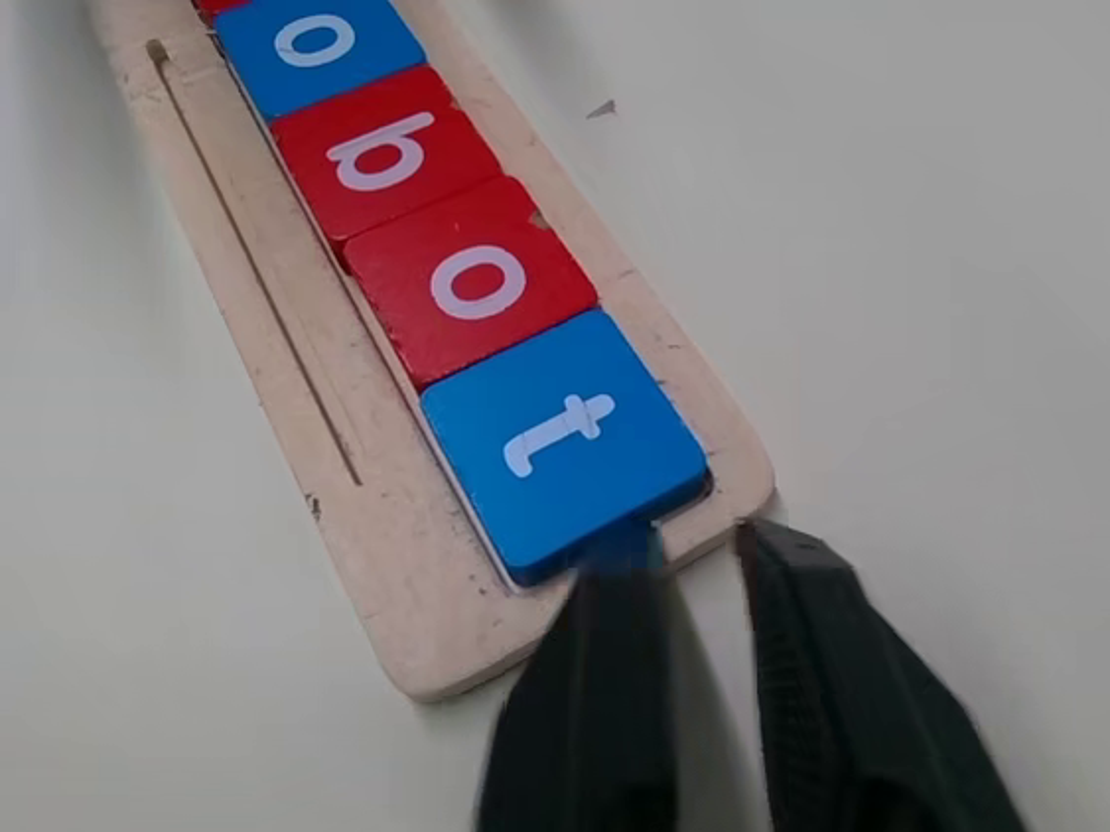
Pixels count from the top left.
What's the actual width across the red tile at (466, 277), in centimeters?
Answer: 3.0 cm
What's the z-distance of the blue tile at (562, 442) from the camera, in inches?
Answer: 4.3 in
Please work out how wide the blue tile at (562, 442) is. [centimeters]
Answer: 3.2 cm
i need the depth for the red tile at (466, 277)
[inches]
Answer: 4.8 in
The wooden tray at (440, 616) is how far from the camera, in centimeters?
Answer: 10.4 cm
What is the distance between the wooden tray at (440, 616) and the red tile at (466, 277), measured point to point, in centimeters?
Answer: 5.3 cm
